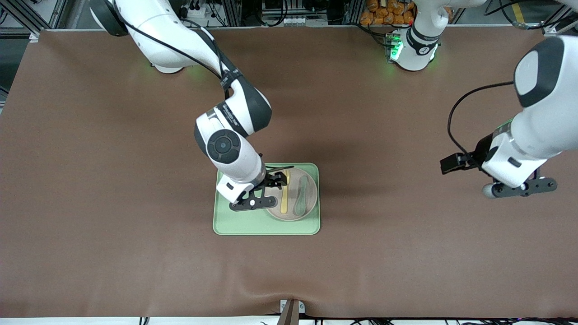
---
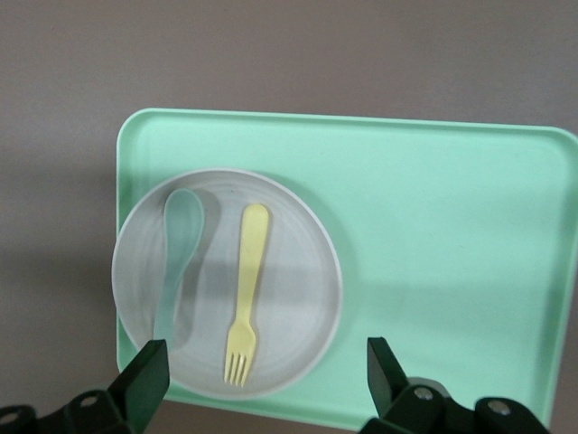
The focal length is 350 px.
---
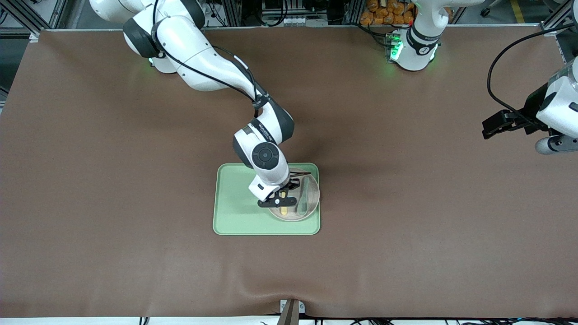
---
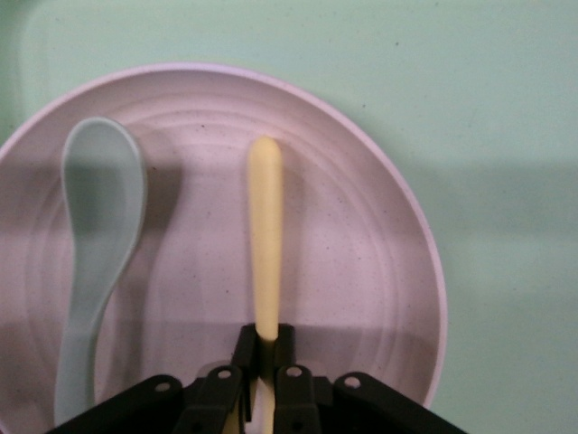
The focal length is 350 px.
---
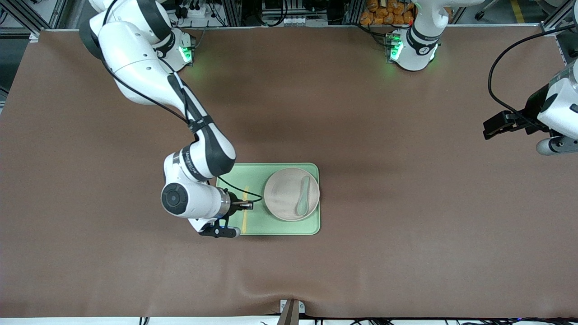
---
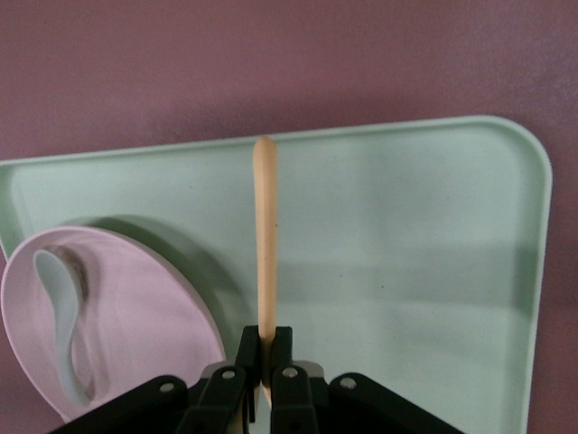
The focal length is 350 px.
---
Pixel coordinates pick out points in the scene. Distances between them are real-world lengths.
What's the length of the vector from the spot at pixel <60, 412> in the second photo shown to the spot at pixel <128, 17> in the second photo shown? 31.6 cm.
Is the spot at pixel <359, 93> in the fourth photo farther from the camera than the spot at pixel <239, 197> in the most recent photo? No.
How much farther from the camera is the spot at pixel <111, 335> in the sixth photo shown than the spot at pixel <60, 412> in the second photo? 18.0 cm.
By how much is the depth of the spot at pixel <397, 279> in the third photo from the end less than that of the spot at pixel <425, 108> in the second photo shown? 12.7 cm.
